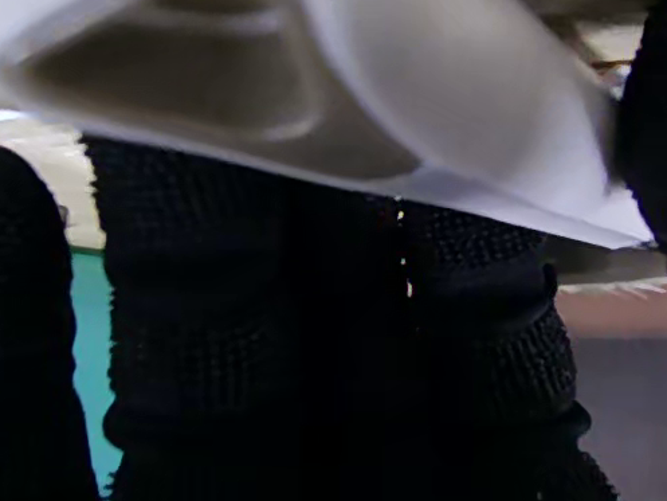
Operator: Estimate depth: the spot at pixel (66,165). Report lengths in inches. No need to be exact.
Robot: Depth: 5 inches.
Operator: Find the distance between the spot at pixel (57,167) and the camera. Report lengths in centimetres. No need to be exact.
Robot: Close to 14 centimetres.
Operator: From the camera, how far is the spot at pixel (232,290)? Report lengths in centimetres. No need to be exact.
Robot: The camera is 8 centimetres from the spot at pixel (232,290).
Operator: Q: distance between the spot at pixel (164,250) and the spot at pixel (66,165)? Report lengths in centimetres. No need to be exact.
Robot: Looks like 6 centimetres.
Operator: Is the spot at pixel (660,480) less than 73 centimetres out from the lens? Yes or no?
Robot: yes
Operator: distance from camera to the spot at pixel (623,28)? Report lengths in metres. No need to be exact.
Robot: Around 0.08 metres.
